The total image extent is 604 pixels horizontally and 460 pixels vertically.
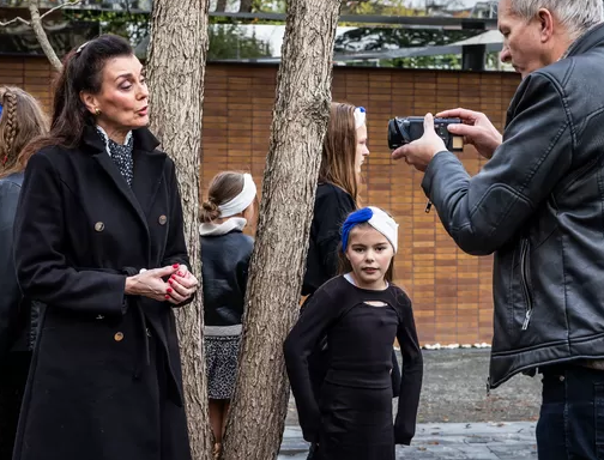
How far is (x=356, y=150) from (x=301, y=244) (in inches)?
28.6

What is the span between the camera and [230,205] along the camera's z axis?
575 centimetres

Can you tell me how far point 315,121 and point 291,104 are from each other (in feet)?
0.43

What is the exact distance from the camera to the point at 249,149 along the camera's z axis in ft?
35.5

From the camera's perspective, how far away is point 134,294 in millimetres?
3277

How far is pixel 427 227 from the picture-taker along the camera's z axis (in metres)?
11.3

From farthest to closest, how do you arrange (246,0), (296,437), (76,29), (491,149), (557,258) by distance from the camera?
1. (246,0)
2. (76,29)
3. (296,437)
4. (491,149)
5. (557,258)

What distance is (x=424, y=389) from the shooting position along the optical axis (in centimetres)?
909

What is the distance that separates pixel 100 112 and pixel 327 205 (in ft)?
5.93

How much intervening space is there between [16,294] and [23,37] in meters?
6.74

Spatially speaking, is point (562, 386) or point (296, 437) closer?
point (562, 386)

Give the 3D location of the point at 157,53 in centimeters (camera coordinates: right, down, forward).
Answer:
(-63, -77, 458)

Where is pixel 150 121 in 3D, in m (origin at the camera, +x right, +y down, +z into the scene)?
(-0.66, -0.47, 4.53)

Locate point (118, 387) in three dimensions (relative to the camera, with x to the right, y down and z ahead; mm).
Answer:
(-582, 499, 3306)

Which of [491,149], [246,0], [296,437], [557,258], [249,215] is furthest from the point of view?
[246,0]

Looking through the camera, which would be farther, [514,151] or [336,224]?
[336,224]

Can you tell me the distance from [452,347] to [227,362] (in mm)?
6246

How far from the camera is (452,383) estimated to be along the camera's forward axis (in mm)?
9321

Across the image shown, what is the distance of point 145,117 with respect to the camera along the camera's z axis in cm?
353

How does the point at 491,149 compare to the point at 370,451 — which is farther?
the point at 370,451

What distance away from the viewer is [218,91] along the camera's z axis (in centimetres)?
1075

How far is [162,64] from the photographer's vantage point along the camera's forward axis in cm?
456

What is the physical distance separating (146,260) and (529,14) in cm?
145
